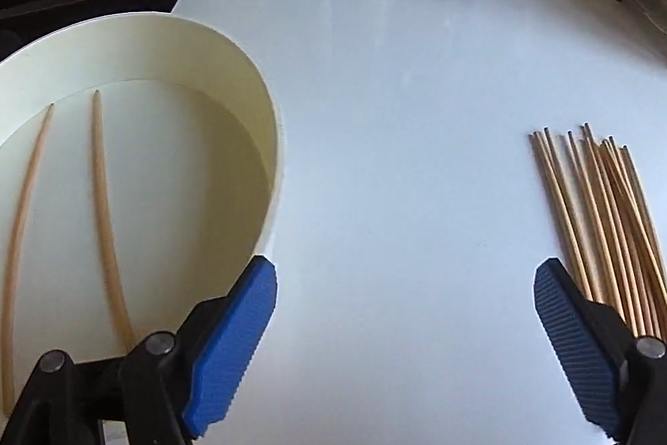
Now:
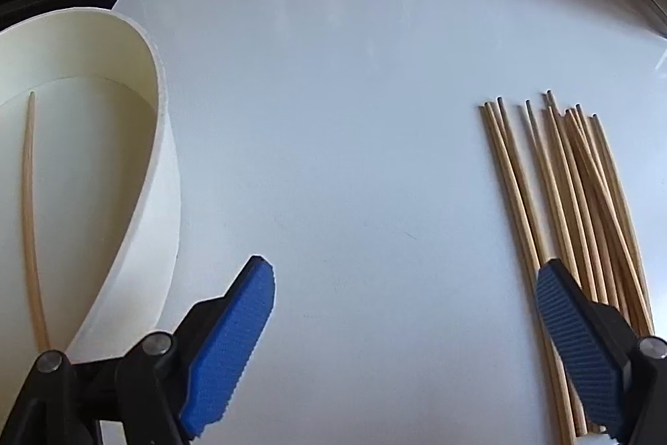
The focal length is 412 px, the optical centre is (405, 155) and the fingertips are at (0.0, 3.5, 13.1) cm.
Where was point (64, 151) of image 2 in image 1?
[140, 152]
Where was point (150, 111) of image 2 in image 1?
[237, 123]
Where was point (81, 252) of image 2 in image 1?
[169, 254]
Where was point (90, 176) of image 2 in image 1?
[174, 180]
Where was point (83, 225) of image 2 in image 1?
[169, 228]
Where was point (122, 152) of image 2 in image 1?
[208, 160]
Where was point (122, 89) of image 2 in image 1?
[201, 97]
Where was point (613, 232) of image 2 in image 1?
[645, 251]
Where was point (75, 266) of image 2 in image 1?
[163, 268]
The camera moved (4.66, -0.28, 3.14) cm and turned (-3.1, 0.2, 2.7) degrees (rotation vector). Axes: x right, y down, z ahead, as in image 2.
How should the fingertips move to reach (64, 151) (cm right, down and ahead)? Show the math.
Match in image 1: (140, 152)
Lens distortion: too large to triangulate
Depth by eye ~ 20.2 cm
Right of the camera ~ -22.5 cm
Down from the camera ~ -0.3 cm
Offset = (right, down, depth) - fingertips = (-22.5, -0.3, 20.2) - (0.0, 3.5, 13.1) = (-22.5, -3.8, 7.1) cm
Would closing now pinch that exact spot? no
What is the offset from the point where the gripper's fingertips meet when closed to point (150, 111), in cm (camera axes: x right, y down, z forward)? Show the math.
Match in image 1: (237, 123)
Lens distortion: too large to triangulate
Depth by eye ~ 23.1 cm
Right of the camera ~ -16.7 cm
Down from the camera ~ -2.8 cm
Offset = (right, down, depth) - fingertips = (-16.7, -2.8, 23.1) - (0.0, 3.5, 13.1) = (-16.7, -6.3, 10.0) cm
Would closing now pinch that exact spot? no
